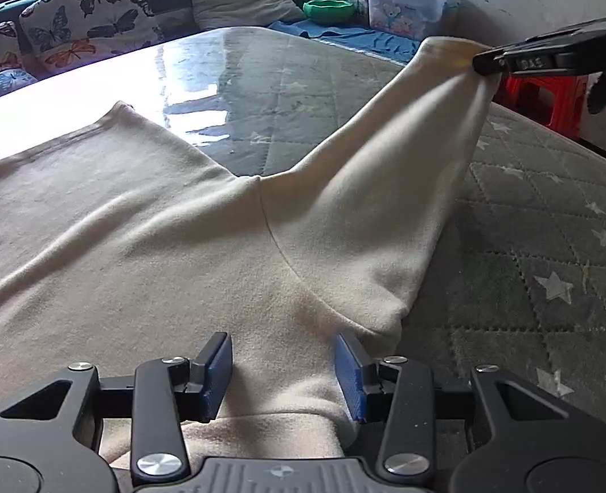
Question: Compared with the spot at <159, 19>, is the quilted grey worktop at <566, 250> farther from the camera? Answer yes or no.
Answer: No.

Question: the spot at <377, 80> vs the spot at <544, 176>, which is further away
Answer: The spot at <377, 80>.

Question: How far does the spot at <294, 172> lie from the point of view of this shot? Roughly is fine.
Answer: 246 millimetres.

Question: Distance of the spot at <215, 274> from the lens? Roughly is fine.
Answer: 204 millimetres.

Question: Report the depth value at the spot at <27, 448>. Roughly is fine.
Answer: 55 millimetres.

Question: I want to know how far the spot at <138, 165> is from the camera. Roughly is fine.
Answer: 277 millimetres.

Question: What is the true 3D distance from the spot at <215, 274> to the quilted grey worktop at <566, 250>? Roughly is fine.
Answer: 213 millimetres.

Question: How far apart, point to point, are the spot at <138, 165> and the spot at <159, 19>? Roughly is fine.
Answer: 1954 millimetres.

